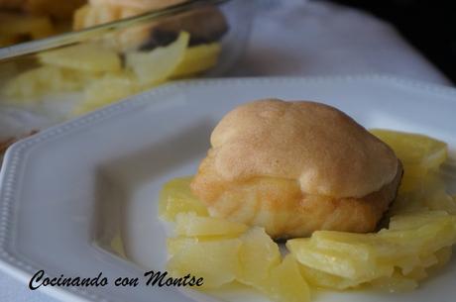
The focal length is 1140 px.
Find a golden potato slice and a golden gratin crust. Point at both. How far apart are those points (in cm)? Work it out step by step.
Golden potato slice: at (334, 260), depth ≈ 45.3 cm
Golden gratin crust: at (296, 170), depth ≈ 48.3 cm
Gap in the image plane ≈ 3.8 cm
Depth gap = 48.3 − 45.3 = 3.0 cm
Straight-line distance = √(gap in the image plane² + depth gap²) = √(3.8² + 3.0²) = 4.8 cm
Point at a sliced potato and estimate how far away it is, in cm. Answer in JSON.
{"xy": [208, 261], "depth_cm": 46.6}
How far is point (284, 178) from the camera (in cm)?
48.5
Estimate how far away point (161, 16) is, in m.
0.650
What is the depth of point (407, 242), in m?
0.465
